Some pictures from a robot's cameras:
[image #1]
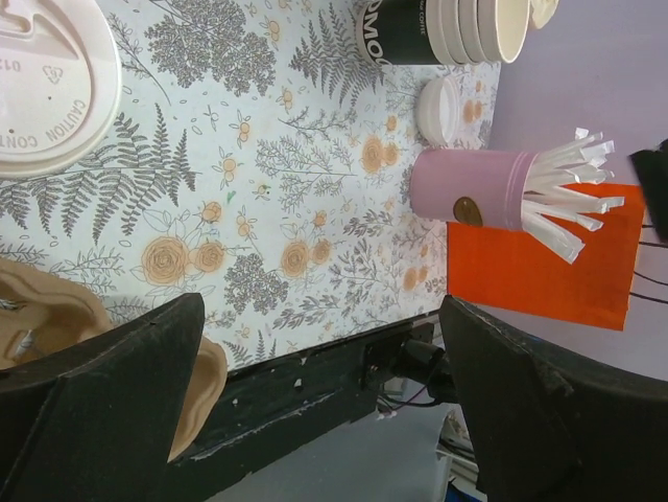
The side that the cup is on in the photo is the right.
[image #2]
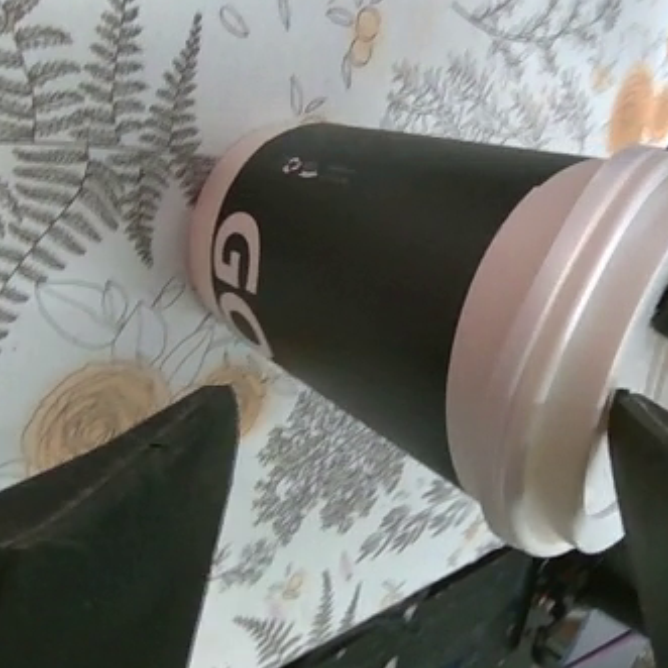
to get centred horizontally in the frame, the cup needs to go left.
